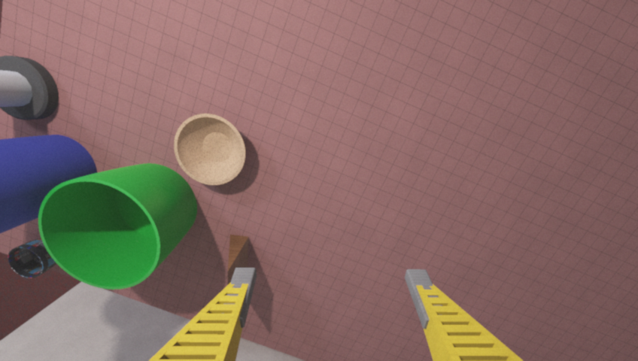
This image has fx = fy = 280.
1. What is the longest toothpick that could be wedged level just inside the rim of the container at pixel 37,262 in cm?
5.6
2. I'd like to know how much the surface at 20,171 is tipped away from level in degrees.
89
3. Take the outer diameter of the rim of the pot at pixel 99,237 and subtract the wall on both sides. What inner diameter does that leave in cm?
14.7
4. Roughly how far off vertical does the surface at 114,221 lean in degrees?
6
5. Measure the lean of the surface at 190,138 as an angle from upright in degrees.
43
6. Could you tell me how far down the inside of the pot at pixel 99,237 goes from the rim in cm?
11.7
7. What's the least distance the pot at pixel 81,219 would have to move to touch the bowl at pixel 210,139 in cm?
2.4
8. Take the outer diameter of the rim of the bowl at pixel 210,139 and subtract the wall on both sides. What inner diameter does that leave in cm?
9.6
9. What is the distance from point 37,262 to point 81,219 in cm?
20.7
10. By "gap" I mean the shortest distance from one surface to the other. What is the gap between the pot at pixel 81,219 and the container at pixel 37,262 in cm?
13.3
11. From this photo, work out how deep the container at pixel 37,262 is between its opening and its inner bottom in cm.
3.1
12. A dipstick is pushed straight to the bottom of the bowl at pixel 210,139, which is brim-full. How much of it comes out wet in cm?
2.9
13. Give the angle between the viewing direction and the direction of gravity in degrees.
16
